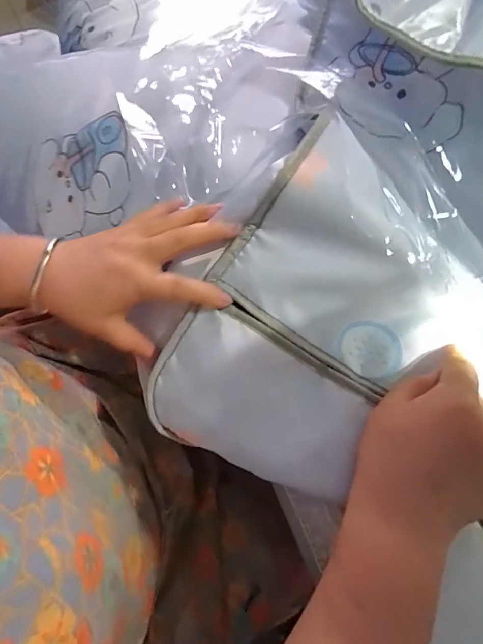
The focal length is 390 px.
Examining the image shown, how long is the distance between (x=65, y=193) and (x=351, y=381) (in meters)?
0.335

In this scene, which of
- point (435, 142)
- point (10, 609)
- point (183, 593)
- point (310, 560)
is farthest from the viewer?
point (183, 593)

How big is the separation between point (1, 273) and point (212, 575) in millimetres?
351

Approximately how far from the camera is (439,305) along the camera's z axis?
32.2 cm

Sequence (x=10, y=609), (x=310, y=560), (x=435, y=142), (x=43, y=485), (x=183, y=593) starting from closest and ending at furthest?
(x=10, y=609) → (x=43, y=485) → (x=310, y=560) → (x=435, y=142) → (x=183, y=593)

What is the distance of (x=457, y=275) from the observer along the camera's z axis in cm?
32.4

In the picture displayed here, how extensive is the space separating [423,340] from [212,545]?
29.2 cm

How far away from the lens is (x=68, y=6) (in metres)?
0.464

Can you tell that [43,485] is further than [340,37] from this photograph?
No

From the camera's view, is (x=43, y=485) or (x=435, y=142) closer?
(x=43, y=485)

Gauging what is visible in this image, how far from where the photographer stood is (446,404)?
0.254m

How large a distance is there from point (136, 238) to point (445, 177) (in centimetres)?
26.1

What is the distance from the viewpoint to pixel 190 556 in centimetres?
40.3

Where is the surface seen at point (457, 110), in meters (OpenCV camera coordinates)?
(0.173, -0.173, 0.331)

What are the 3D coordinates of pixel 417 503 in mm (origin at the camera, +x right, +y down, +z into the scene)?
(98, 101, 236)

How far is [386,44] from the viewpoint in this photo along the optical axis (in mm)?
359

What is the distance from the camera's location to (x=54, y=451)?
24.4 centimetres

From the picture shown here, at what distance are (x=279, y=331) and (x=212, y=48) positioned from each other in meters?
0.303

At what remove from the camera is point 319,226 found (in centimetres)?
29.5

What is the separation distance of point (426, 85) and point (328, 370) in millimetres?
257

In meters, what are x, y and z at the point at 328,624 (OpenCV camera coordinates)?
(0.047, 0.168, 0.230)

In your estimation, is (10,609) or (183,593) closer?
(10,609)

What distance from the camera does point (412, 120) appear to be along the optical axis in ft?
1.165
